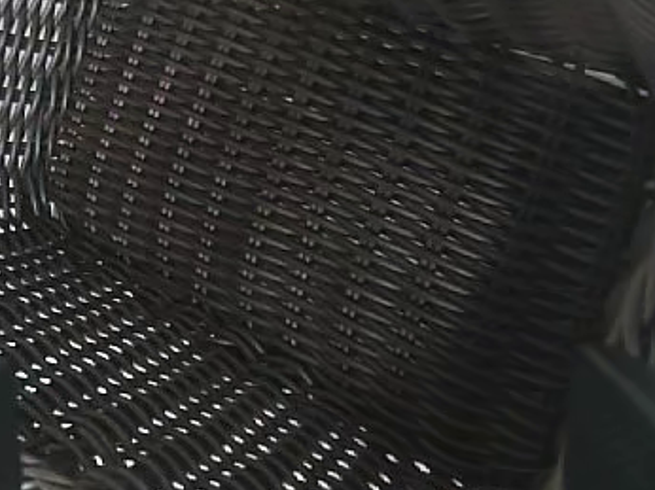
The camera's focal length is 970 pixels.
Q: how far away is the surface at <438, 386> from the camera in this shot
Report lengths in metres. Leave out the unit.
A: 0.313
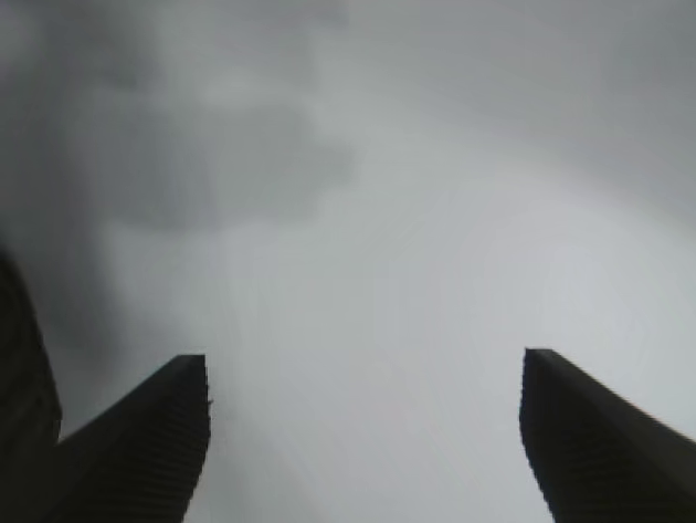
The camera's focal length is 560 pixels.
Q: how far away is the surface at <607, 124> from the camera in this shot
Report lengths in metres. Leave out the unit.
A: 0.299
